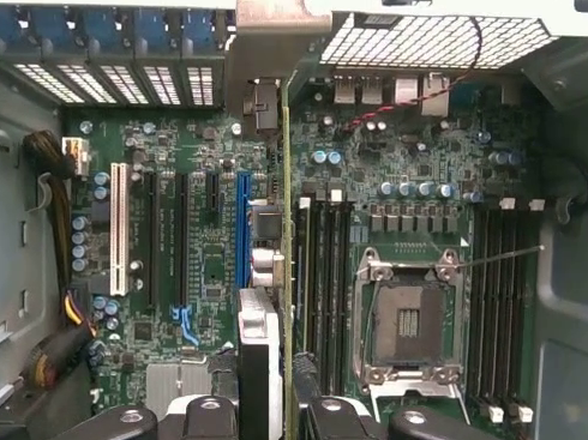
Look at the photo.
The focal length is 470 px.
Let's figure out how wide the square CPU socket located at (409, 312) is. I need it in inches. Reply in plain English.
The real width of the square CPU socket located at (409, 312) is roughly 1.9 in.

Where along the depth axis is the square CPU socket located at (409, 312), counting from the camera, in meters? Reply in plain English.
The square CPU socket located at (409, 312) sits 0.325 m from the camera.

